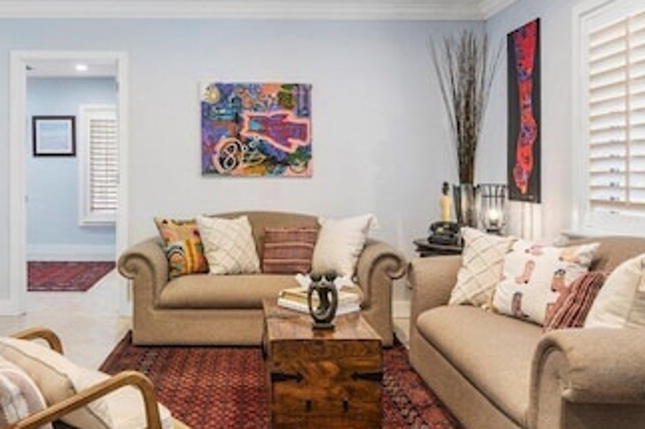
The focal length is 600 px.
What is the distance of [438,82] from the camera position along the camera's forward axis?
4.84m

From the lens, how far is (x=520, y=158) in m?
4.13

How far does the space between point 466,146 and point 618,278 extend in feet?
8.32

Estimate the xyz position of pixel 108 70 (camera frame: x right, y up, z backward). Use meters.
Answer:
(-2.64, 1.79, -7.39)

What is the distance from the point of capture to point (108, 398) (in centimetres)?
196

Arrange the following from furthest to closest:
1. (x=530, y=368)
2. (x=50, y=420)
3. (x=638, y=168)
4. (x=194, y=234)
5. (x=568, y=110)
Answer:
(x=194, y=234), (x=568, y=110), (x=638, y=168), (x=530, y=368), (x=50, y=420)

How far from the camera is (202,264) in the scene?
4.27 meters

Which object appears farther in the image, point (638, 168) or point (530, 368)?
point (638, 168)

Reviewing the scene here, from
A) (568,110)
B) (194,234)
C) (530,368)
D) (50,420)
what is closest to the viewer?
(50,420)

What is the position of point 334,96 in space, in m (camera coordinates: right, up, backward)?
(0.10, 0.96, -4.83)

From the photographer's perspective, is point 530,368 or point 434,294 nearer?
point 530,368

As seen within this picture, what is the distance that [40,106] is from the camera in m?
7.92

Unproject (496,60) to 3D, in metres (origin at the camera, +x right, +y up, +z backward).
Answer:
(1.34, 1.19, -4.56)

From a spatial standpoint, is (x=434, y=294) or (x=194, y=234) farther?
(x=194, y=234)

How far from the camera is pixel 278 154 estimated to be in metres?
4.81

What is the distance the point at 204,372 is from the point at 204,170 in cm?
187

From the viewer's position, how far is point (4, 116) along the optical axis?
486cm

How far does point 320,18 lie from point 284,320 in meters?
2.89

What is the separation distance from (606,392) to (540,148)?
7.98 feet

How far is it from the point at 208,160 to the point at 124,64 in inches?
40.4

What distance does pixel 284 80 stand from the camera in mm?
4808

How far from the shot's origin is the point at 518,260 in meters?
2.92

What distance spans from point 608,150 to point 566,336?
1.76 metres
